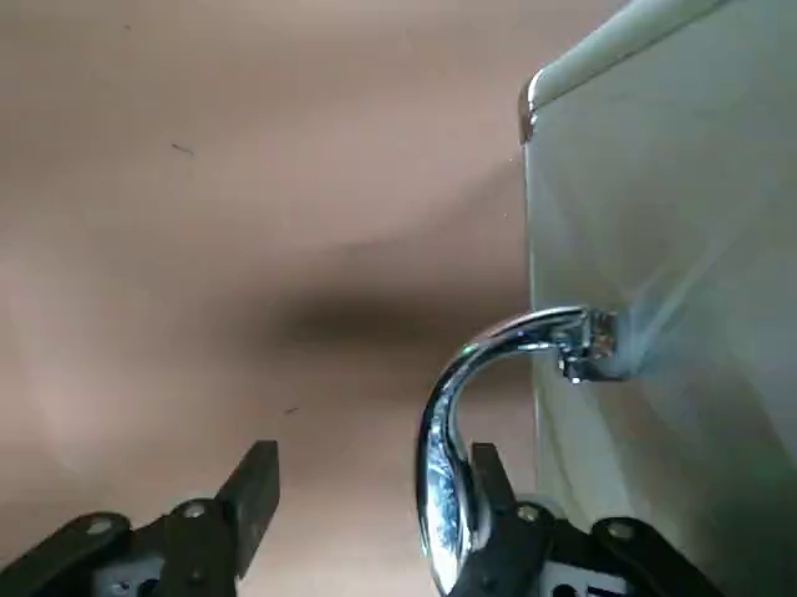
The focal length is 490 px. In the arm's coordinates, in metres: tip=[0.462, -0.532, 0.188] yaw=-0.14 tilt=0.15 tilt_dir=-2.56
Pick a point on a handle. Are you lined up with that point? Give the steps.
Handle: pixel (441, 463)
Where the gripper would land: (423, 318)
Offset right in the image ≈ 0.022 m
Offset up in the image ≈ 0.013 m (as if seen from straight overhead; perspective puts the point's pixel below the landing spot)
Image right, in the arm's axes = (cos(yaw), sin(yaw)) = (cos(-0.14), sin(-0.14)) = (0.990, -0.140)
Image up, in the arm's axes = (-sin(yaw), cos(yaw)) = (0.140, 0.990)
Move = offset right × image right + offset up × image up = 0.022 × (0.990, -0.140) + 0.013 × (0.140, 0.990) = (0.024, 0.010) m
Target = tip + move = (0.462, -0.532) + (0.024, 0.010) = (0.486, -0.522) m
Length of the move = √(0.024² + 0.010²) = 0.026 m
Lined up (within 0.02 m)? 0.026 ≥ 0.02, so no
